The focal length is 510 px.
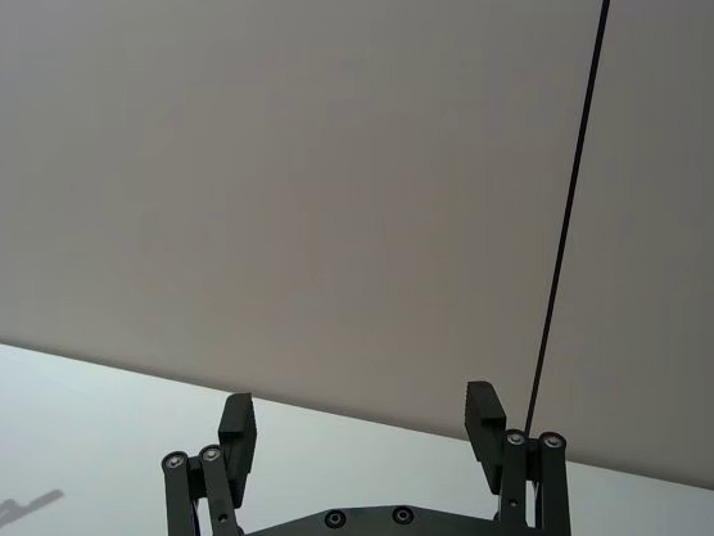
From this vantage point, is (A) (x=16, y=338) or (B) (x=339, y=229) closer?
(B) (x=339, y=229)

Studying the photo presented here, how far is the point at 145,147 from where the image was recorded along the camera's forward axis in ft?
1.623

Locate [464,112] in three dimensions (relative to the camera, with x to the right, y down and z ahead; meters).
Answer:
(0.088, -0.128, 0.417)

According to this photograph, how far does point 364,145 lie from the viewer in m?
0.443

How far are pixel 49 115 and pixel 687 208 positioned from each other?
1.959ft

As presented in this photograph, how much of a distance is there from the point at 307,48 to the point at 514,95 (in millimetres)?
178

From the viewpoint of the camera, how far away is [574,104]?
1.300ft

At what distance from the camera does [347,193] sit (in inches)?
18.00

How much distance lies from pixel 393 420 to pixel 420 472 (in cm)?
7.3

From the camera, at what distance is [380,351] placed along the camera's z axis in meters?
0.488

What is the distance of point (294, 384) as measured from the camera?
0.521 m

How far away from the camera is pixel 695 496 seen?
0.433m

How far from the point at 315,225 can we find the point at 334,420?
0.625ft

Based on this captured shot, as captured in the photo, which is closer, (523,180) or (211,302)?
(523,180)

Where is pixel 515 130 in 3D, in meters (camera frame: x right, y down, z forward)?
(0.128, -0.112, 0.411)

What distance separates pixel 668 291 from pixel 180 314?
461 millimetres

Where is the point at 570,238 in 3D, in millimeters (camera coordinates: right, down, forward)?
(178, -25, 422)

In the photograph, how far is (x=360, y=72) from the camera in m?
0.428

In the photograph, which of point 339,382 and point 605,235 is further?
point 339,382

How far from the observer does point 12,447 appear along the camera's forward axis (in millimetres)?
448

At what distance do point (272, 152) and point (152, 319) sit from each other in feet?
0.765
